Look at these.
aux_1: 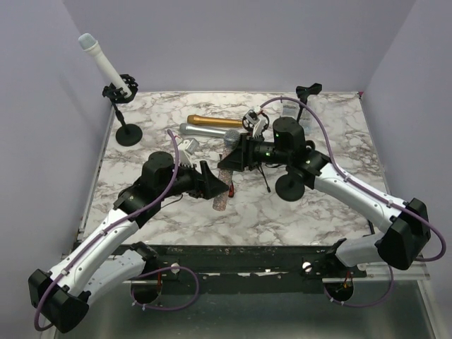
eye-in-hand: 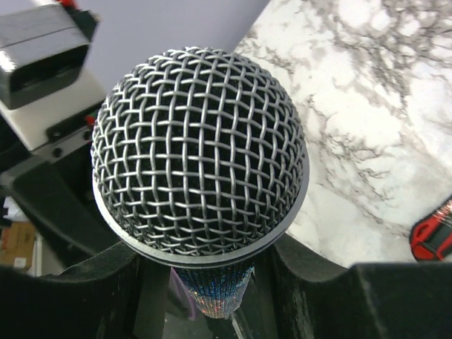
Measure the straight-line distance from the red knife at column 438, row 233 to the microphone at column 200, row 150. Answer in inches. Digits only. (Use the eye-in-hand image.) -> 12.2
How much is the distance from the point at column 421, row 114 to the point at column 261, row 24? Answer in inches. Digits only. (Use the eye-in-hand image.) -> 14.5
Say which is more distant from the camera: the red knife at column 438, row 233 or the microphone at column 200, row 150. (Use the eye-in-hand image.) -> red knife
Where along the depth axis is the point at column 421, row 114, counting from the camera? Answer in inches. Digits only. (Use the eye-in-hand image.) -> 13.2
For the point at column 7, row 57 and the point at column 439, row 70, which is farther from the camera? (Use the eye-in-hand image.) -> point at column 439, row 70
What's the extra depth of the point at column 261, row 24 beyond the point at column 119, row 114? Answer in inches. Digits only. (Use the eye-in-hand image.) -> 20.0
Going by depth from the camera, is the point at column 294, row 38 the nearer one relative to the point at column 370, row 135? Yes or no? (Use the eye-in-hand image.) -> No
